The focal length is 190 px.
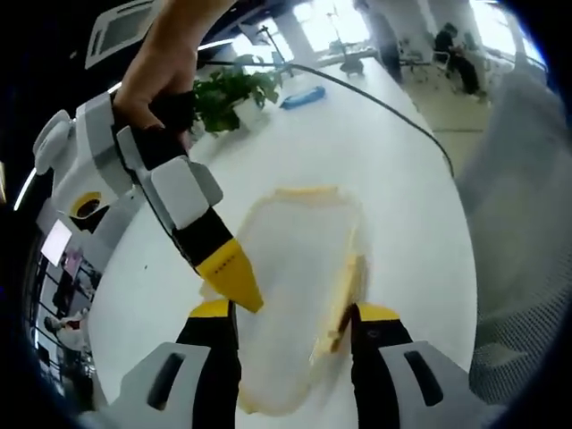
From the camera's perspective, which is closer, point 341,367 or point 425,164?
point 341,367

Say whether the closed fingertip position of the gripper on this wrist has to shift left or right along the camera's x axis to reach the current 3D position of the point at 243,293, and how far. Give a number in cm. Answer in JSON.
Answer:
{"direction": "left", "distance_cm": 2.7}

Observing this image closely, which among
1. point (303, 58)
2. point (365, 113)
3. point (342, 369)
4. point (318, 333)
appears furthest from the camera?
point (303, 58)

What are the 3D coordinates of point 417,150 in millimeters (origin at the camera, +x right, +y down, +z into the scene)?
(207, -108, 248)

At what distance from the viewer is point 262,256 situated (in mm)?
257

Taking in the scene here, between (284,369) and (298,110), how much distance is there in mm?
691

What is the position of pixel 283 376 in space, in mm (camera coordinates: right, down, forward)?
(-8, 162, 141)

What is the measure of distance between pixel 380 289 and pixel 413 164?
0.191 m

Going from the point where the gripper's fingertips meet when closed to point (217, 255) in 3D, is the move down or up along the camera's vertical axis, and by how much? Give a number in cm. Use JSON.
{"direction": "up", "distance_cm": 2.9}

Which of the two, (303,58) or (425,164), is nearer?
(425,164)

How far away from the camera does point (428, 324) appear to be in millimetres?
116

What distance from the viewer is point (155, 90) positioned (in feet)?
0.281

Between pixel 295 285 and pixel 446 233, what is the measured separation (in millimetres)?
183

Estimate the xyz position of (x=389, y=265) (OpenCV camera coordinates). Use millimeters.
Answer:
(100, 51, 172)

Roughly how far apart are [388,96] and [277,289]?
0.560m

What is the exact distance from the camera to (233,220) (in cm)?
34.0

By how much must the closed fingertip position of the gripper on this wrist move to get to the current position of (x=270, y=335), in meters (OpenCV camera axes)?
(-0.021, 0.081, 0.054)

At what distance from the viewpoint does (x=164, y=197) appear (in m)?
0.076

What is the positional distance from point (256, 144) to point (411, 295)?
1.764ft

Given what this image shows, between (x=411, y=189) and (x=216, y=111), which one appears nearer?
(x=411, y=189)

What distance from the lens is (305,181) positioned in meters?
0.321

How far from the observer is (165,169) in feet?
0.248

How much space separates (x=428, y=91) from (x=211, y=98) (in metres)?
3.330

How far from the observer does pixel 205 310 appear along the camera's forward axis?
88 mm

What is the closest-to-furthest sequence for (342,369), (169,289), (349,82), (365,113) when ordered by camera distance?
(342,369) → (169,289) → (365,113) → (349,82)

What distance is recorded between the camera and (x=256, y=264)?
253 millimetres

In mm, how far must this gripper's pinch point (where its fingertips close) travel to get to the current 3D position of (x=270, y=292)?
103
